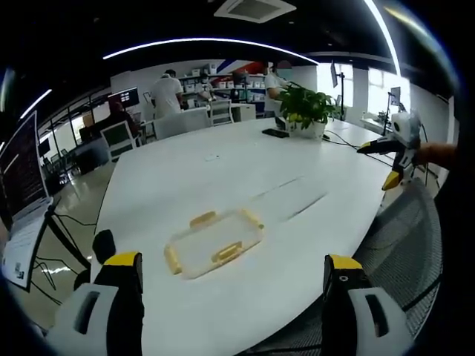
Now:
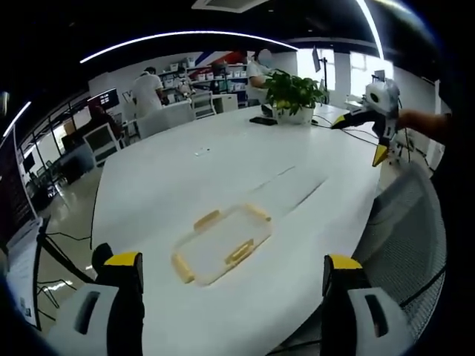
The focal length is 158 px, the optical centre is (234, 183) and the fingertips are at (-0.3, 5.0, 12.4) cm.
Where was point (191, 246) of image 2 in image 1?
[185, 242]
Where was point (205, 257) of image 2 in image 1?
[196, 253]
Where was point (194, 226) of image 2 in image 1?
[190, 223]
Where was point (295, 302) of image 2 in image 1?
[281, 304]
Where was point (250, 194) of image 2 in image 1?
[251, 200]
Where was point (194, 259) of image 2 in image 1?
[185, 254]
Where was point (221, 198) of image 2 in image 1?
[220, 201]
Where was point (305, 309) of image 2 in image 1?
[292, 310]
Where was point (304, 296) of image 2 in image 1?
[292, 299]
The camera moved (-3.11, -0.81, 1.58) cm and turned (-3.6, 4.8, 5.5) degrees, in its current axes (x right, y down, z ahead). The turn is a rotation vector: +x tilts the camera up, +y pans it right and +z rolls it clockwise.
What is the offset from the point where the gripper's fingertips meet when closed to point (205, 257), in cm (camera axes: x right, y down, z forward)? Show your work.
In image 1: (196, 253)
Lens distortion: small
Corrected for the turn = (196, 253) rotated by (3.6, -4.8, -5.5) degrees = (189, 247)
Parallax in x = 189 - 205 = -16 px
Pixels from centre = 189 - 234 = -45 px
Depth = (focal length × move right - pixels from centre × move ahead) / parallax = (158 × (-3.11) - (-45) × 1.58) / (-16) = (-491.38 - (-71.1)) / (-16) = -420.28 / (-16) = 26.3 cm
Right of the camera ≈ -5.3 cm
Down from the camera ≈ 13.7 cm
Offset = (right, down, depth) - fingertips = (-5.3, 13.7, 26.3) - (-0.3, 5.0, 12.4) = (-5.0, 8.7, 13.9) cm
Is that point where the fingertips would close? no
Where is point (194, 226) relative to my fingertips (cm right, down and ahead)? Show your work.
In image 1: (190, 223)
Lens distortion: small
Corrected for the turn = (190, 223) rotated by (3.6, -4.8, -5.5) degrees = (180, 218)
Parallax in x = 180 - 194 = -14 px
Pixels from centre = 180 - 234 = -54 px
Depth = (focal length × move right - pixels from centre × move ahead) / parallax = (158 × (-3.11) - (-54) × 1.58) / (-14) = (-491.38 - (-85.32)) / (-14) = -406.06 / (-14) = 29.0 cm
Right of the camera ≈ -7.9 cm
Down from the camera ≈ 8.4 cm
Offset = (right, down, depth) - fingertips = (-7.9, 8.4, 29.0) - (-0.3, 5.0, 12.4) = (-7.6, 3.4, 16.6) cm
Is that point where the fingertips would close? no
